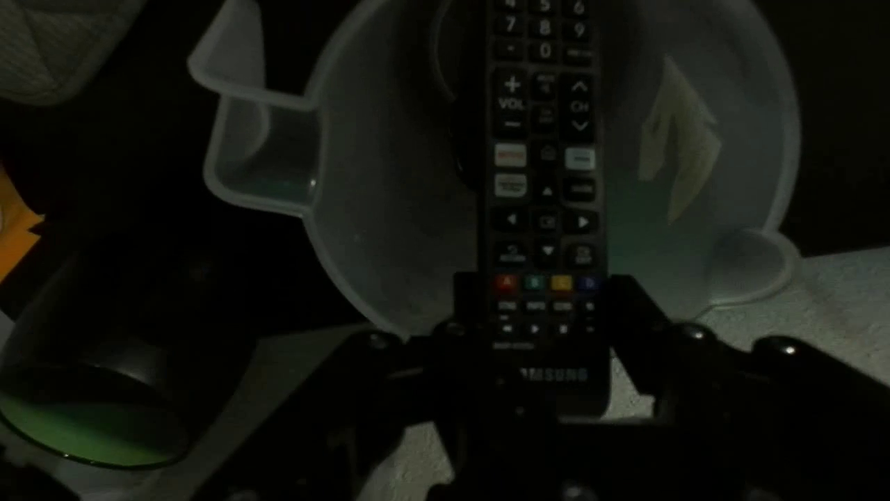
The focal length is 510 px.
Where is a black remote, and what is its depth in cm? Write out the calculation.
Location: (542, 202)
Edge pixels: (479, 210), (604, 206)
Span in pixels = sqrt((604 - 479)**2 + (210 - 206)**2) = 125 px
Real span ~ 4.1 cm
Depth = focal length * real span / span in pixels = 510 * 4.1 / 125 = 16.7 cm
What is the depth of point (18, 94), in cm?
23.5
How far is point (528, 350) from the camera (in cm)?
15.3
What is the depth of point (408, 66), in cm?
21.7
